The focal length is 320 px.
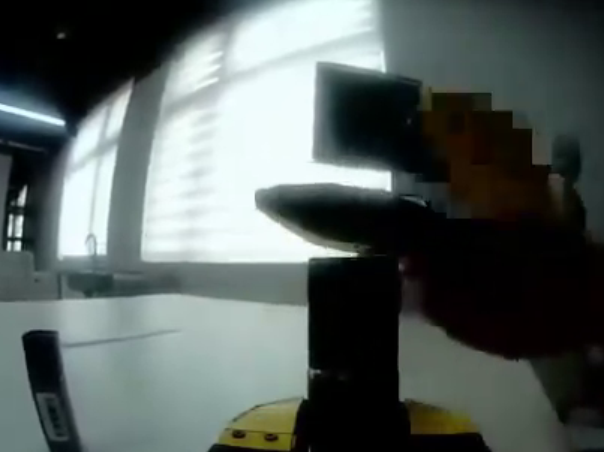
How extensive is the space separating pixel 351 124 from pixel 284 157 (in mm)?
693

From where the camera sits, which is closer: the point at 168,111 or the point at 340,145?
the point at 340,145

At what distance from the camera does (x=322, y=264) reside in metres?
0.10

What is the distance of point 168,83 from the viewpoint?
2.39m

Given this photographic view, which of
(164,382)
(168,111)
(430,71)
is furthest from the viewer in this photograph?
(168,111)

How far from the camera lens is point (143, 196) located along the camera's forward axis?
2.32 metres

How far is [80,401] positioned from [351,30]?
1876mm

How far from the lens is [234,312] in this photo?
789 mm

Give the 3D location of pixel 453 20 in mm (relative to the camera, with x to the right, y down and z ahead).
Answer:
(694, -1053, 1200)

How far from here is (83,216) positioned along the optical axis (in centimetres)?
295.6

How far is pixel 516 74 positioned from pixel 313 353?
1.46m

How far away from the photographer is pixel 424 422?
0.08 meters

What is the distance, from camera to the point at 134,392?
280 millimetres

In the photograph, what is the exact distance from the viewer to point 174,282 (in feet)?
6.56

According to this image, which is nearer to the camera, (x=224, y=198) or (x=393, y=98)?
(x=393, y=98)

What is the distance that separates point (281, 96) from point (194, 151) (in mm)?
721

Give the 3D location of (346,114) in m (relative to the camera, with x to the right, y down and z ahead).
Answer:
(0.139, -0.369, 0.995)

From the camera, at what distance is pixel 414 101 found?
40.30 inches

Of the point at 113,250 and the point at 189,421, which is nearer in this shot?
the point at 189,421

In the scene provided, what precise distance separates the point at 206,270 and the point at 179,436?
5.626ft

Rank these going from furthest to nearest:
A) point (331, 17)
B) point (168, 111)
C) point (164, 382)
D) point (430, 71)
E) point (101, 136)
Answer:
point (101, 136), point (168, 111), point (331, 17), point (430, 71), point (164, 382)

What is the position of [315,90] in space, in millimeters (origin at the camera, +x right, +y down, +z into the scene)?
(35, -454, 996)

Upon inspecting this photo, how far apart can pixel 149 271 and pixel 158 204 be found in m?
0.50
